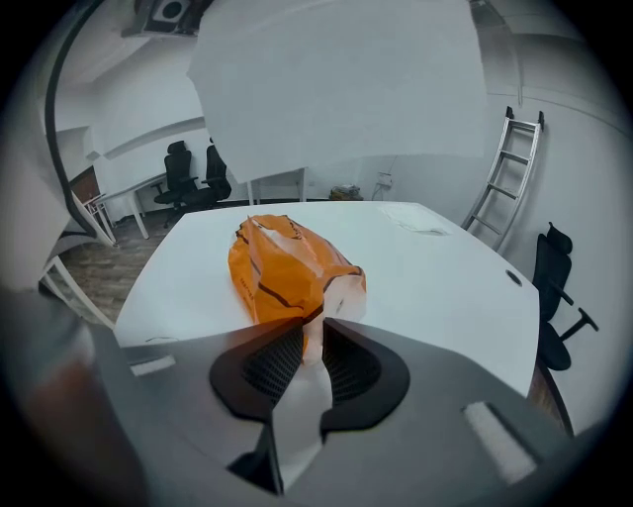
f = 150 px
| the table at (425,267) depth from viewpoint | 22.0 centimetres |
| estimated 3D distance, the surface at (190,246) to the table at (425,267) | 41.4 centimetres |
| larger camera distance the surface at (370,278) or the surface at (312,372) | The surface at (370,278) |
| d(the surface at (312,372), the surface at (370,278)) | 13.5 centimetres |
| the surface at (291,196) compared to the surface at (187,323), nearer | The surface at (187,323) |
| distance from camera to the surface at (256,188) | 210.9 centimetres |
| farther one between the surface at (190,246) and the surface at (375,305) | The surface at (190,246) |
